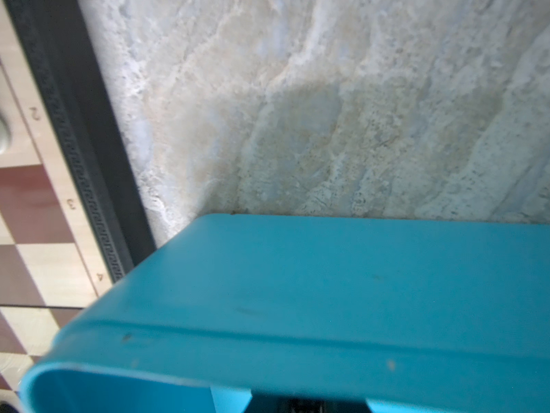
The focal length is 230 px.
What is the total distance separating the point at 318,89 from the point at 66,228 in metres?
0.111

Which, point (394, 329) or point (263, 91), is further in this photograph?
point (263, 91)

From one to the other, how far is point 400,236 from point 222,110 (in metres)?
0.075

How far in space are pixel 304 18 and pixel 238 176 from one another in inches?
2.16

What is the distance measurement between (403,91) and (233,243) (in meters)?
0.072

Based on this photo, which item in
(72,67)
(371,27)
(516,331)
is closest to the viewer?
(516,331)

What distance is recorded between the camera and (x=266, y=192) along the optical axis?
0.309 ft

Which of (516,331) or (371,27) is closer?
(516,331)

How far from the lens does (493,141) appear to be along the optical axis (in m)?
0.067

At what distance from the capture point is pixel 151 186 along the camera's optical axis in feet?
0.353

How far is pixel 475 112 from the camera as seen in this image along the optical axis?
2.59 inches

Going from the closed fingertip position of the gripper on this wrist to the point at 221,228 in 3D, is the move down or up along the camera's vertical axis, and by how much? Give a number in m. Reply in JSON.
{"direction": "up", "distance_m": 0.042}

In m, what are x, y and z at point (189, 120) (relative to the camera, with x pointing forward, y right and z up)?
(0.093, -0.031, 0.030)

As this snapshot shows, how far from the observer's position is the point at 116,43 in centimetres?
9.0

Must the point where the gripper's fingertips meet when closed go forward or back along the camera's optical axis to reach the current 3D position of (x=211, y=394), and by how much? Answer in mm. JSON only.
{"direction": "forward", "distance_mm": 49}

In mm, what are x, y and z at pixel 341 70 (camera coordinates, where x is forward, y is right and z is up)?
(73, 22, 42)

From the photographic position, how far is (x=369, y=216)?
0.283ft

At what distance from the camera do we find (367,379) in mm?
36

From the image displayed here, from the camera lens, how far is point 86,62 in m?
0.091

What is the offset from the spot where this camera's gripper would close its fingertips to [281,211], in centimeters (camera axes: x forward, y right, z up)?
(0.1, -0.9, 4.8)

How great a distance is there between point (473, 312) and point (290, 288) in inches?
1.53

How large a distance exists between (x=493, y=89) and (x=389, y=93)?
0.100 feet

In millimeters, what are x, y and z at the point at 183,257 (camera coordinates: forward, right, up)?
(73, -26, -14)

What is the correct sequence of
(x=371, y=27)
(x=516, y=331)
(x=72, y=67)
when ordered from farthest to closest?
(x=72, y=67), (x=371, y=27), (x=516, y=331)

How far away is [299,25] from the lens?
0.236 feet

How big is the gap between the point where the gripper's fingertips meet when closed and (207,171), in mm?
74

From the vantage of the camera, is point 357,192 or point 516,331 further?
point 357,192
